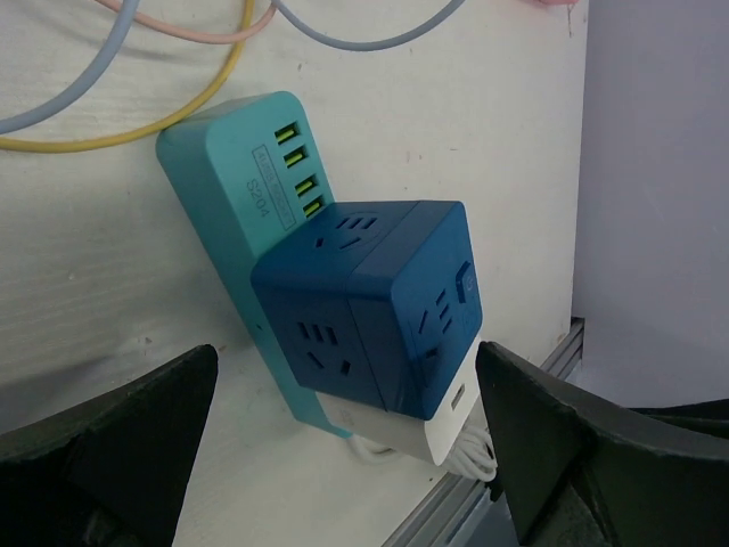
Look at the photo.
**Question:** Of point (186,317) and point (512,234), which one is farther from the camera?
[A] point (512,234)
[B] point (186,317)
**Answer:** A

**Question:** Work out which of point (424,515) and point (330,152) is closer to the camera.
[A] point (330,152)
[B] point (424,515)
**Answer:** A

**Question:** Please determine how far apart point (512,234) and point (424,515) are.
[A] 15 cm
[B] 50 cm
[C] 27 cm
**Answer:** C

**Question:** How far is point (318,296) to point (378,238)?
[A] 6 cm
[B] 25 cm
[C] 12 cm
[D] 3 cm
**Answer:** D

**Question:** closer to camera: point (318,296) or point (129,521)?
[A] point (129,521)
[B] point (318,296)
**Answer:** A

